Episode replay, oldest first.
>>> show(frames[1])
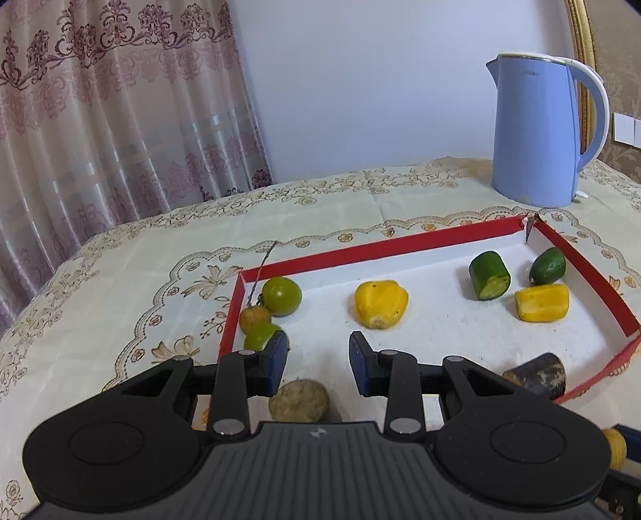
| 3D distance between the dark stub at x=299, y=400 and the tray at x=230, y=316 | 103mm |
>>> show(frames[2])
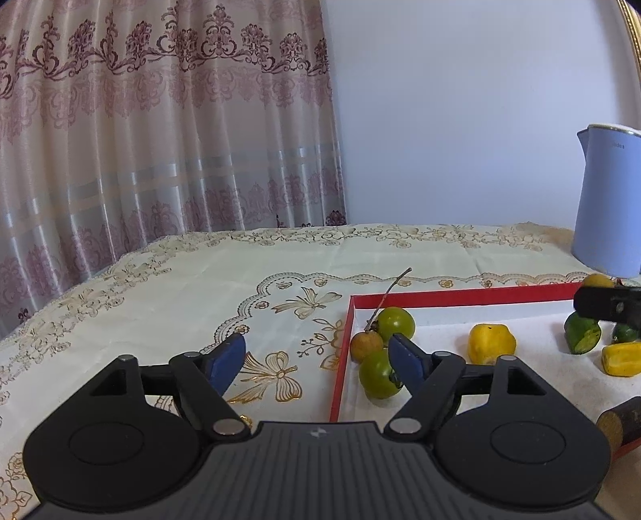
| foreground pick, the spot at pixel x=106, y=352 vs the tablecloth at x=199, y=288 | the spot at pixel x=106, y=352 |
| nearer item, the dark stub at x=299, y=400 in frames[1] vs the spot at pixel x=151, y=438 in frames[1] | the spot at pixel x=151, y=438 in frames[1] |
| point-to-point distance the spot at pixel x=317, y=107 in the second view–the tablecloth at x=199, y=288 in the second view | 1069mm |
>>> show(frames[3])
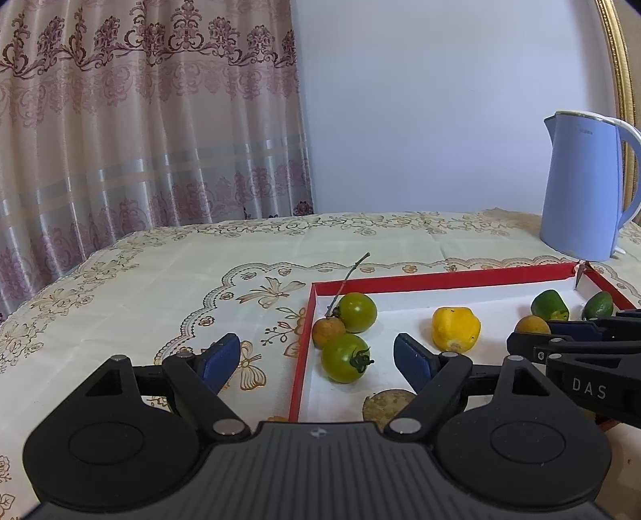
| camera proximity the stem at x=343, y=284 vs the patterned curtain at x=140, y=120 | the stem |
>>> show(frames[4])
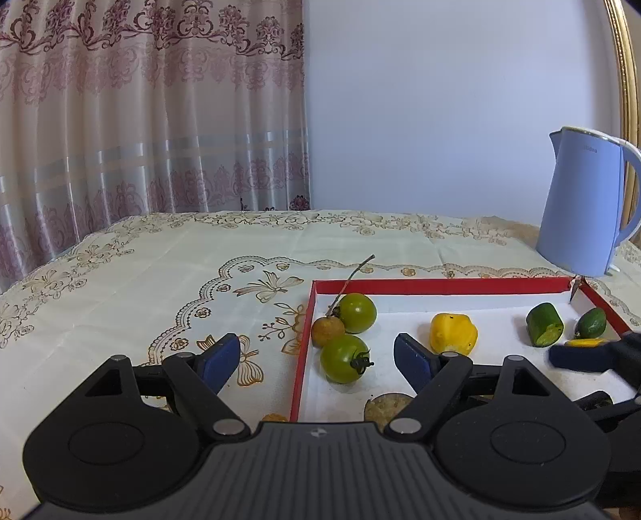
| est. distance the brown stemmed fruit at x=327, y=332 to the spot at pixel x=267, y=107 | 1108mm |
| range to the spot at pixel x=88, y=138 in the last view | 603mm |
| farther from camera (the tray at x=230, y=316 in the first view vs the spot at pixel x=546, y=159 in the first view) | the spot at pixel x=546, y=159 in the first view |
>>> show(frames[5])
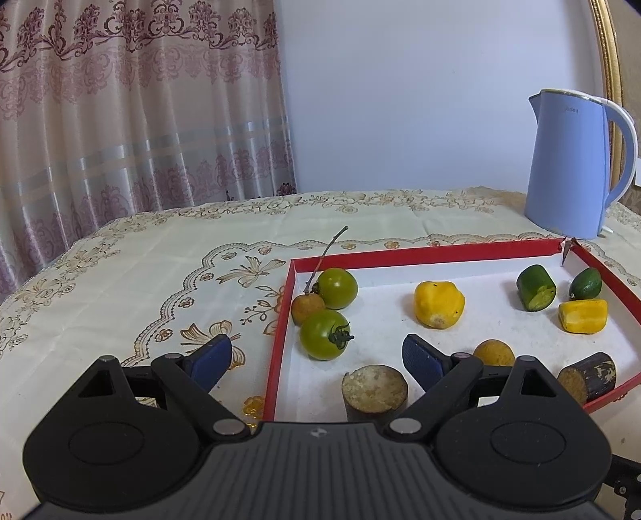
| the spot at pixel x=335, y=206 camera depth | 506mm |
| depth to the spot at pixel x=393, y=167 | 1139mm |
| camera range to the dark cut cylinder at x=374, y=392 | 142mm |
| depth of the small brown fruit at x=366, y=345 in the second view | 224mm |
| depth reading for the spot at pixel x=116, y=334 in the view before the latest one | 248mm |
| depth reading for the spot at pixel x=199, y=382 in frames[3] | 75mm |
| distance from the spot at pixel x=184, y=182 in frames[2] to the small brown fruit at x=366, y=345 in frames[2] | 792mm |
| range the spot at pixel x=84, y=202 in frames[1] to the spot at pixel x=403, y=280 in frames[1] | 883mm |
